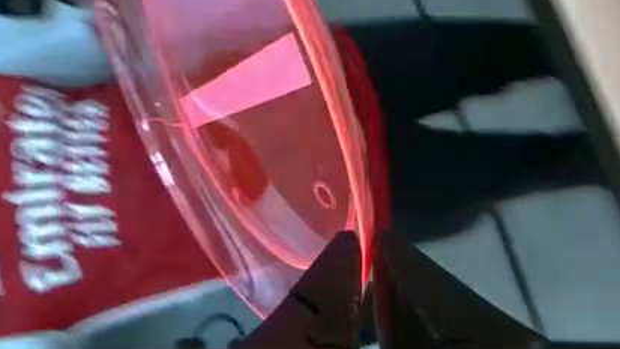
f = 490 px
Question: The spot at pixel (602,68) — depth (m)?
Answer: 0.254

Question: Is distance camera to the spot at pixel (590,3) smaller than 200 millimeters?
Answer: no

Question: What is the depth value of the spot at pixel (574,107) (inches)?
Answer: 11.0

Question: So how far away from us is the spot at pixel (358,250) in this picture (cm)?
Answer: 9.3

